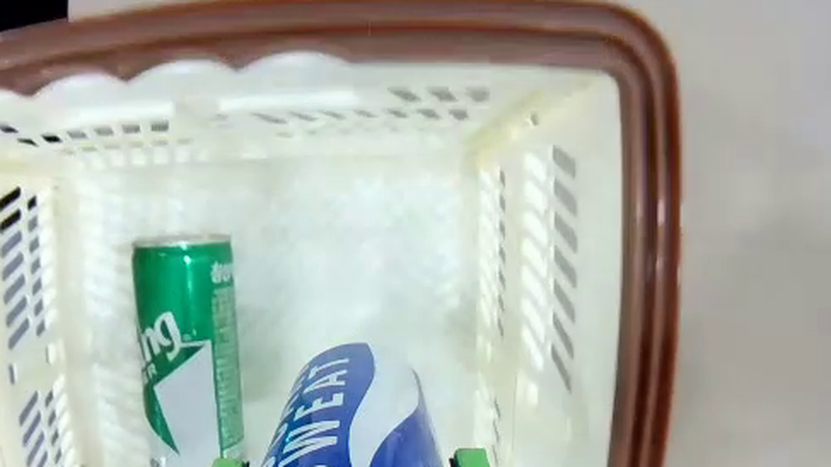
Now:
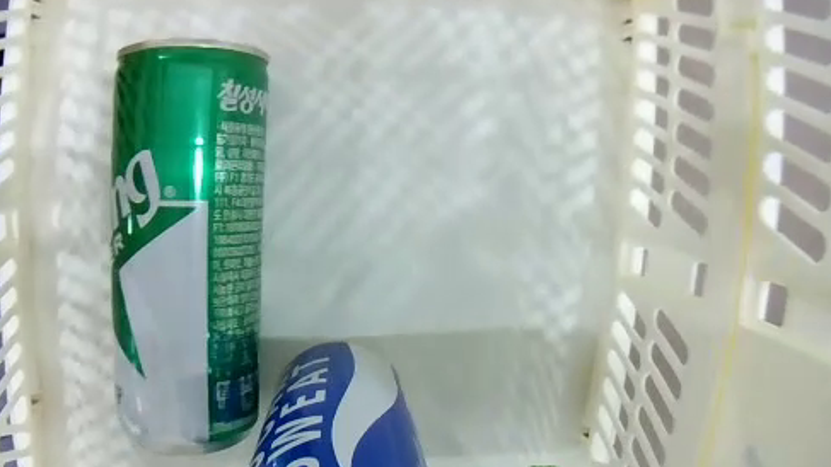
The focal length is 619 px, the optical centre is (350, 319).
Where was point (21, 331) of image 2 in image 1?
[71, 422]
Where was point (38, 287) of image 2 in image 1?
[80, 390]
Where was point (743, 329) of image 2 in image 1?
[522, 409]
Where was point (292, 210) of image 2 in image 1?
[249, 331]
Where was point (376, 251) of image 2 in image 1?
[308, 355]
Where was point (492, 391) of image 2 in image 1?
hidden
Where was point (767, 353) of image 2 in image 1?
[529, 427]
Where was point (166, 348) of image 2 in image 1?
[171, 433]
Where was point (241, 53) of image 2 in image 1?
[200, 244]
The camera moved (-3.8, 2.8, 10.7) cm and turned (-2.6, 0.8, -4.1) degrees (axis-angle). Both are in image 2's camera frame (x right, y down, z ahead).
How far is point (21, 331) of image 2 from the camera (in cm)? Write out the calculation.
Same point in image 1: (71, 422)
Lens distortion: too large to triangulate
Estimated depth ~ 22.5 cm
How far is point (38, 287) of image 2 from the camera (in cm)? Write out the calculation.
Same point in image 1: (80, 390)
Lens distortion: too large to triangulate
Estimated depth ~ 23.4 cm
